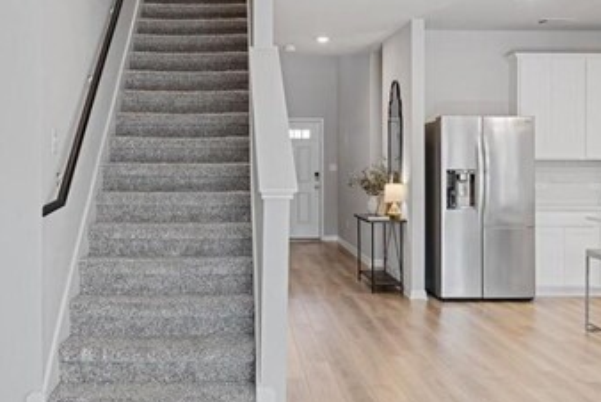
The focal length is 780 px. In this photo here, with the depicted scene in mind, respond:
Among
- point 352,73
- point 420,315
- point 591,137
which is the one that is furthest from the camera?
point 352,73

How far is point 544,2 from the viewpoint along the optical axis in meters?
6.72

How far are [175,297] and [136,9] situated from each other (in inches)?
124

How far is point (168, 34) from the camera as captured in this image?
6.48 metres

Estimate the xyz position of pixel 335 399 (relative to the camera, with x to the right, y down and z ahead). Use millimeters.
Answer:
(187, 1092, 4359)

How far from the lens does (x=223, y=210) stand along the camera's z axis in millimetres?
4823

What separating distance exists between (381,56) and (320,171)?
3.15 metres

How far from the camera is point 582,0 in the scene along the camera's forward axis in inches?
262

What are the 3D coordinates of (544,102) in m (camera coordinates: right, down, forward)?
(2.45, -1.00, 7.94)

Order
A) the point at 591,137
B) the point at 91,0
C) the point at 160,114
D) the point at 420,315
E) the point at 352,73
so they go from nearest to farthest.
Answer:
the point at 91,0 → the point at 160,114 → the point at 420,315 → the point at 591,137 → the point at 352,73

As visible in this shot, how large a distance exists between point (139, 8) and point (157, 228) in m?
2.81

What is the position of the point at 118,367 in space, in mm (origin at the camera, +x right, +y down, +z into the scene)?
(-912, 829, 3869)

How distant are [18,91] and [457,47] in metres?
5.64

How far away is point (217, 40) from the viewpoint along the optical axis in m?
6.24

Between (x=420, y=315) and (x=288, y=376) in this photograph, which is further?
(x=420, y=315)

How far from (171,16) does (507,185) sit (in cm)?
351

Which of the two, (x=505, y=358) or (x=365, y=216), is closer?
(x=505, y=358)

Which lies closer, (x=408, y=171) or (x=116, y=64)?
(x=116, y=64)

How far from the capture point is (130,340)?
405 cm

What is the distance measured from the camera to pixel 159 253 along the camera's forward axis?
4549 millimetres

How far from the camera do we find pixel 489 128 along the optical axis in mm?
7450

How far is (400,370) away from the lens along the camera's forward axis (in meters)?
4.96

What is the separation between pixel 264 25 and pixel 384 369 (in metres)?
2.28
